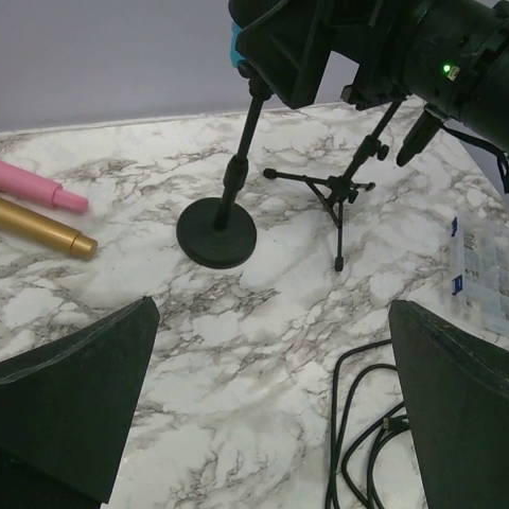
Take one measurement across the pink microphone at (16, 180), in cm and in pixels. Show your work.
Physical span ≈ 3.2 cm
Opposite edges: (12, 194), (21, 169)
Apparent span = sqrt((21 - 12)^2 + (194 - 169)^2) = 27 px
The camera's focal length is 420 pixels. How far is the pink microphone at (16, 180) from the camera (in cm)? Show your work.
Distance from the camera = focal length * physical span / apparent span = 420 * 3.2 / 27 = 49.8 cm
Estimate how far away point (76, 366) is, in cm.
9.3
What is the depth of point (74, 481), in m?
0.091
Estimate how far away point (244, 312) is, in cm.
53.3
